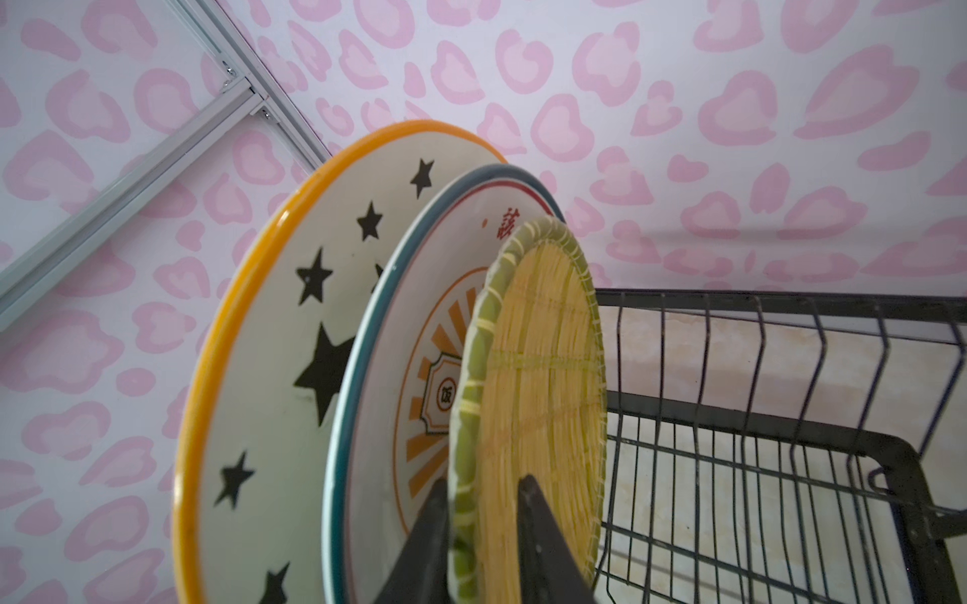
If the star plate seen at 272,366 were pushed to the right in the image, would it end up nearer the photo's centre?
Answer: yes
If you were aiming the camera, would you swing it left or right to put the star plate seen at 272,366 dead centre?
Answer: left
